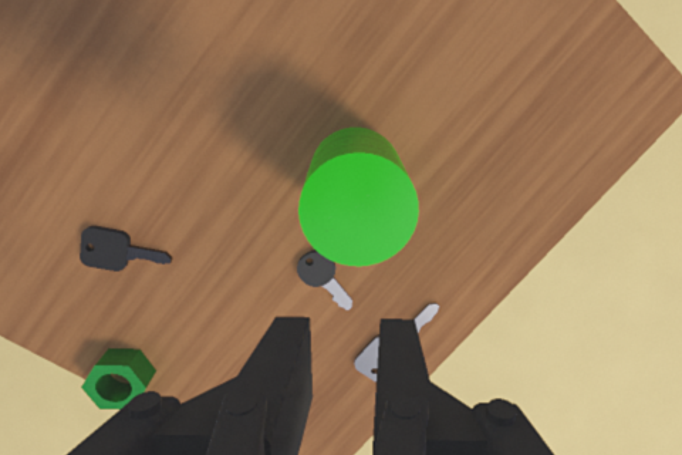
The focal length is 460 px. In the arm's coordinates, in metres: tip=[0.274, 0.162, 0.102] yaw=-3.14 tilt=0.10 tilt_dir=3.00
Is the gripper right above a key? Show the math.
Key: pixel (323, 276)
Spot straight below the gripper: (345, 249)
Error right in the image ≈ -0.011 m
Error up in the image ≈ -0.037 m
Image right, in the arm's axes = (cos(yaw), sin(yaw)) = (cos(-3.14), sin(-3.14)) = (-1.000, -0.002)
Image up, in the arm's axes = (-sin(yaw), cos(yaw)) = (0.002, -1.000)
Move = error right * image right + error up * image up = -0.011 * (-1.000, -0.002) + (-0.037) * (0.002, -1.000) = (0.011, 0.037) m
Target = tip + move = (0.274, 0.162) + (0.011, 0.037) = (0.285, 0.199) m
Distance to move = sqrt(0.011^2 + 0.037^2) = 0.039 m
Lined up (within 0.02 m)? 0.039 >= 0.02, so no
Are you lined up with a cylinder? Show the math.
Cylinder: pixel (357, 199)
Spot straight below the gripper: (345, 249)
Error right in the image ≈ 0.004 m
Error up in the image ≈ 0.019 m
Image right, in the arm's axes = (cos(yaw), sin(yaw)) = (cos(-3.14), sin(-3.14)) = (-1.000, -0.002)
Image up, in the arm's axes = (-sin(yaw), cos(yaw)) = (0.002, -1.000)
Move = error right * image right + error up * image up = 0.004 * (-1.000, -0.002) + 0.019 * (0.002, -1.000) = (-0.004, -0.019) m
Target = tip + move = (0.274, 0.162) + (-0.004, -0.019) = (0.270, 0.143) m
Distance to move = sqrt((-0.004)^2 + (-0.019)^2) = 0.019 m
Lined up (within 0.02 m)? 0.019 < 0.02, so yes
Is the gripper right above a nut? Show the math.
Nut: pixel (114, 388)
Spot straight below the gripper: (345, 249)
Error right in the image ≈ -0.116 m
Error up in the image ≈ -0.096 m
Image right, in the arm's axes = (cos(yaw), sin(yaw)) = (cos(-3.14), sin(-3.14)) = (-1.000, -0.002)
Image up, in the arm's axes = (-sin(yaw), cos(yaw)) = (0.002, -1.000)
Move = error right * image right + error up * image up = -0.116 * (-1.000, -0.002) + (-0.096) * (0.002, -1.000) = (0.116, 0.096) m
Target = tip + move = (0.274, 0.162) + (0.116, 0.096) = (0.390, 0.258) m
Distance to move = sqrt(0.116^2 + 0.096^2) = 0.151 m
Lined up (within 0.02 m)? 0.151 >= 0.02, so no
